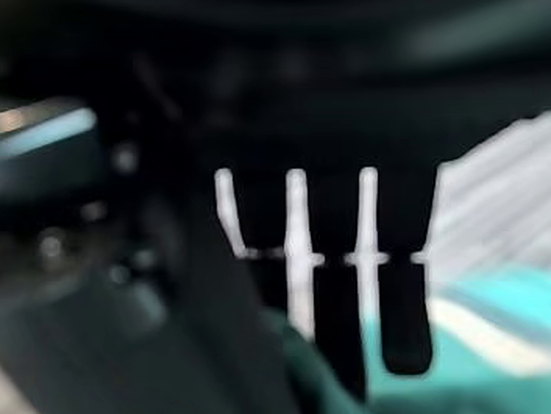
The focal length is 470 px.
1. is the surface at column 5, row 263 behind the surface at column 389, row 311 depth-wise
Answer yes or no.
no
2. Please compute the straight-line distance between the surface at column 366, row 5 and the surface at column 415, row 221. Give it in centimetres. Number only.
8.5
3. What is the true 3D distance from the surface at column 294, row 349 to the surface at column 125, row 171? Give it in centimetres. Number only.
6.4
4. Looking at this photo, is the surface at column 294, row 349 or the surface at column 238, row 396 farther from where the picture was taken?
surface at column 294, row 349
